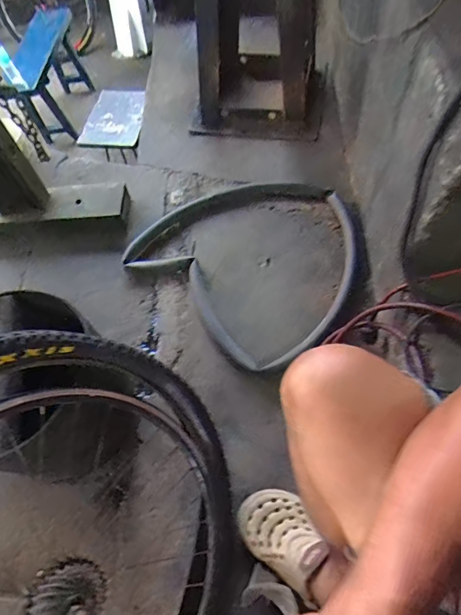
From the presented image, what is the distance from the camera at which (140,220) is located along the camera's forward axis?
1111mm

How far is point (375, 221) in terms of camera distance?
986 millimetres

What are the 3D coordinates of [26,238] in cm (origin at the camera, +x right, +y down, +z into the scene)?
(-56.9, -19.3, 110.3)

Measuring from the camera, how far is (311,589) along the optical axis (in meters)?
0.626

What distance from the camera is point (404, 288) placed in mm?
737

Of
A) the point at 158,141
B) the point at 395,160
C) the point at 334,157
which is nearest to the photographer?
the point at 395,160

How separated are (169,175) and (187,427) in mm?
821

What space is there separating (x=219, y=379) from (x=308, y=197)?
579 mm

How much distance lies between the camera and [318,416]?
0.423 metres

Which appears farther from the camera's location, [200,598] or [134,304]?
[134,304]

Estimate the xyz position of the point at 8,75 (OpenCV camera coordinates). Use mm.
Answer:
(-1198, -1253, 2135)

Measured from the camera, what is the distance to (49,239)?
1099 mm

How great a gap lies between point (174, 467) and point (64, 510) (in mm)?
231

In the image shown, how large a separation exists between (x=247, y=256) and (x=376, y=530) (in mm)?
776

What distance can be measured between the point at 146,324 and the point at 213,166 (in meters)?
0.601

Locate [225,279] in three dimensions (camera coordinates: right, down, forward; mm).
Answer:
(-12, -76, 1051)

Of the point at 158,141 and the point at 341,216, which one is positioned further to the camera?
the point at 158,141

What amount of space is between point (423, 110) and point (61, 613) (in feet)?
2.866

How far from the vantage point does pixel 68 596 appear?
0.512 m

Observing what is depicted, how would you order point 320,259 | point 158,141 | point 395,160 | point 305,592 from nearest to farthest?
point 305,592 → point 395,160 → point 320,259 → point 158,141

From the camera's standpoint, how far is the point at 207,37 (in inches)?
43.02

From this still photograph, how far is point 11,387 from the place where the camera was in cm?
65.5
